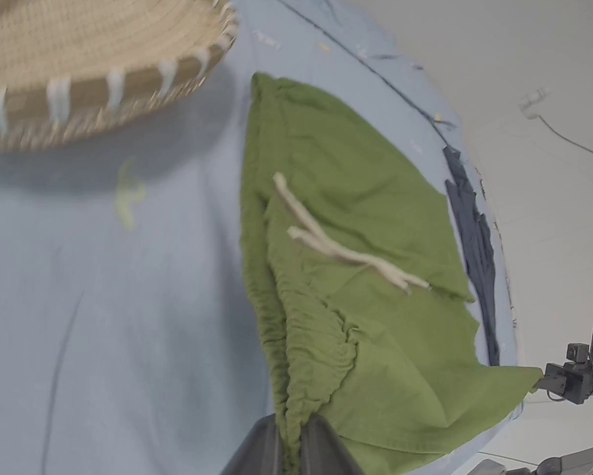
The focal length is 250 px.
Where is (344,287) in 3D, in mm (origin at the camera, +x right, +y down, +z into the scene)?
(44, 44, 220)

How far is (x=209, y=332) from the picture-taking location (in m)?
0.152

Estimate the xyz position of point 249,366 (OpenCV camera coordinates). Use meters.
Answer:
(-0.033, 0.089, 0.158)

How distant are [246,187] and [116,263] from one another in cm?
11.6

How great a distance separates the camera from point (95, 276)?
0.124 metres

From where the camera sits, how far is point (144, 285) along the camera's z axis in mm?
140

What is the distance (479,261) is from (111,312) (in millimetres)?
773

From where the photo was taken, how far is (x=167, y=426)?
11.1 cm

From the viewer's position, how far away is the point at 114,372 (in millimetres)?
109

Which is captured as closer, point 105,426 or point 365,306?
point 105,426

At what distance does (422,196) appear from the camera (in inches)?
16.45

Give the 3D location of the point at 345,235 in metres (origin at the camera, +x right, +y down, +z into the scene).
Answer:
(0.048, -0.003, 0.249)

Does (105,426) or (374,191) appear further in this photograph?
(374,191)

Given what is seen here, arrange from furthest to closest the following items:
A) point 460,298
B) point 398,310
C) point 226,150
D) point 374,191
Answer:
point 460,298 → point 374,191 → point 398,310 → point 226,150

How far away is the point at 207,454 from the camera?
0.115 metres

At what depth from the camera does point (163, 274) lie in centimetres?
15.0

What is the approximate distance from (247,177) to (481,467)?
28.11 inches

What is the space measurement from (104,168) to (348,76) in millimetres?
508

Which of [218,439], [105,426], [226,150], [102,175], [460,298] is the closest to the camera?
[105,426]

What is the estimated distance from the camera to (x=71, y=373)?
9.4 cm

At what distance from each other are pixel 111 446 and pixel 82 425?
21 mm

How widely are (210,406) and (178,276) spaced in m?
0.088

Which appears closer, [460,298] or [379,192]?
[379,192]
